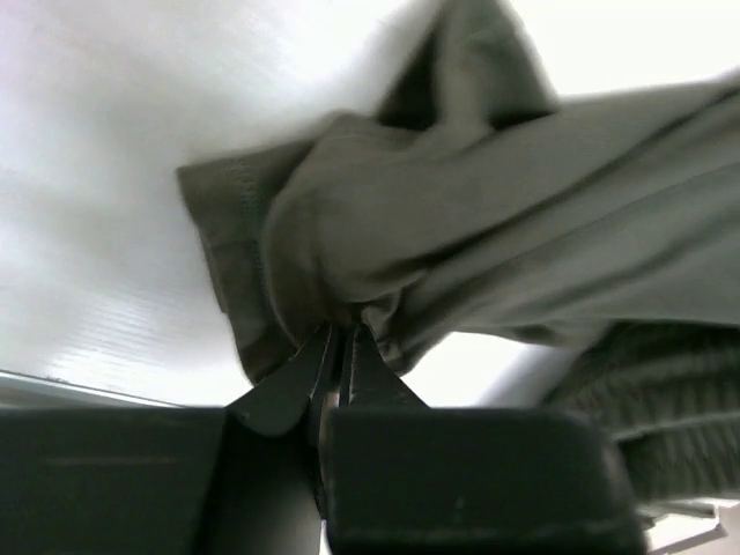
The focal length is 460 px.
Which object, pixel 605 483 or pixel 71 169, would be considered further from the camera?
pixel 71 169

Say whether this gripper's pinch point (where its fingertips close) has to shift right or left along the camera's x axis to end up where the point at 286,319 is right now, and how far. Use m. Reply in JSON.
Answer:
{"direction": "left", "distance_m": 0.019}

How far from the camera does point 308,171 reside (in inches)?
4.93

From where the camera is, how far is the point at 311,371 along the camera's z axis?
3.92 inches

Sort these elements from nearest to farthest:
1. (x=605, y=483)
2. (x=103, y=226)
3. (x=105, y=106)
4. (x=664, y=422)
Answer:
1. (x=605, y=483)
2. (x=105, y=106)
3. (x=103, y=226)
4. (x=664, y=422)

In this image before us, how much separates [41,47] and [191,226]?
2.26 inches

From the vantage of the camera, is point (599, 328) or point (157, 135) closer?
point (157, 135)

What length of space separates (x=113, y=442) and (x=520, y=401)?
26.3 centimetres

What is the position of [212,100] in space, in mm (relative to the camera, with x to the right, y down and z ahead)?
(-39, -47, 117)

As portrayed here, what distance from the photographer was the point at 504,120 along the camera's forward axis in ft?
0.42

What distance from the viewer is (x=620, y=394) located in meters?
0.19

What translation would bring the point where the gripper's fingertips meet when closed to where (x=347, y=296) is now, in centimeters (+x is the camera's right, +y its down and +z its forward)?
(0.1, -1.2, 0.0)

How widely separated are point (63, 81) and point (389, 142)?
8.2cm

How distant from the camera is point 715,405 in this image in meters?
0.17

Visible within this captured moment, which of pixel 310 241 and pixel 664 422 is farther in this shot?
pixel 664 422

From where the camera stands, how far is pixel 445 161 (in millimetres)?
128

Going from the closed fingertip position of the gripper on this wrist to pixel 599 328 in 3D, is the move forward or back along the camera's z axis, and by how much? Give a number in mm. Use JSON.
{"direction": "forward", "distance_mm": 47}

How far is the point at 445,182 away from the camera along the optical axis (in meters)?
0.13

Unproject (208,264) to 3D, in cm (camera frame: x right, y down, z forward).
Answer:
(-5.1, -0.6, 15.0)

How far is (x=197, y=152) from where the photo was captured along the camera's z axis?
0.13 metres

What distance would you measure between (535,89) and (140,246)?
0.13m

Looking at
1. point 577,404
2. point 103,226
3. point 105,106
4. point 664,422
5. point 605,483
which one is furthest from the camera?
point 577,404

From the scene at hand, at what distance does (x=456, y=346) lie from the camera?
0.22 meters

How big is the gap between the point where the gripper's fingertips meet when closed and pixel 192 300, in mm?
60

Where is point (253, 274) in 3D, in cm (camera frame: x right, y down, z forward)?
(-3.6, -0.2, 15.1)

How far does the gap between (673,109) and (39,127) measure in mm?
175

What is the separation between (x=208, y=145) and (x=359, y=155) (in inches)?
1.64
